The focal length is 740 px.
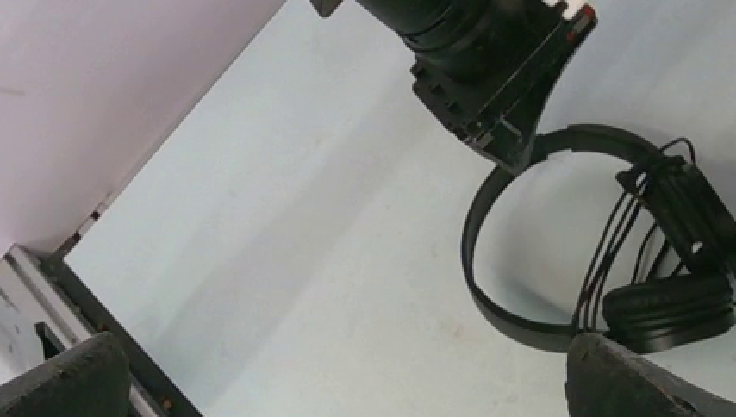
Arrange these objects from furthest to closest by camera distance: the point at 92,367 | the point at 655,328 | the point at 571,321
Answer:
the point at 571,321, the point at 655,328, the point at 92,367

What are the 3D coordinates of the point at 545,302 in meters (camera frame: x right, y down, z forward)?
(0.117, 0.062, 0.490)

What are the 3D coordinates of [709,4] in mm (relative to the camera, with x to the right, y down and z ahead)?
(249, -148, 557)

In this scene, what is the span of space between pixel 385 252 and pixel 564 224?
0.440 ft

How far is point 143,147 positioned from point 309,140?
0.26m

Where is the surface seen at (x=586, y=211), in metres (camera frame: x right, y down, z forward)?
(0.149, 0.002, 0.512)

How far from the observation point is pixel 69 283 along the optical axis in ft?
2.38

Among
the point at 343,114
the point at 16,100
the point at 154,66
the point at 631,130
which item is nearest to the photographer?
the point at 631,130

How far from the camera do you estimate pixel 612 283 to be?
0.48 metres

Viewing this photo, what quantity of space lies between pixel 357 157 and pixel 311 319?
5.82 inches

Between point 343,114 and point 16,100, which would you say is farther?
point 16,100

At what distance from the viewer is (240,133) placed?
0.71 meters

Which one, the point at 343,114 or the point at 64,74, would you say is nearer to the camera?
the point at 343,114

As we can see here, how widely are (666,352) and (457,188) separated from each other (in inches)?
7.72

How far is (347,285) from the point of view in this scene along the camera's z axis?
0.57 m

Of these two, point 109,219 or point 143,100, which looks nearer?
point 109,219

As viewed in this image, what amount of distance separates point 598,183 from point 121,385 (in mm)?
432

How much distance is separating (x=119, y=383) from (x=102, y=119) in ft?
2.28

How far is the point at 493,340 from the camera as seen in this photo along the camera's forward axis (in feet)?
1.61

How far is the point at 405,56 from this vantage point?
666 mm

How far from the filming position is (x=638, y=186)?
446mm

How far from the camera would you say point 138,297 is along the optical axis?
2.154 feet

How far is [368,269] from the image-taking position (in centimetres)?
56.5
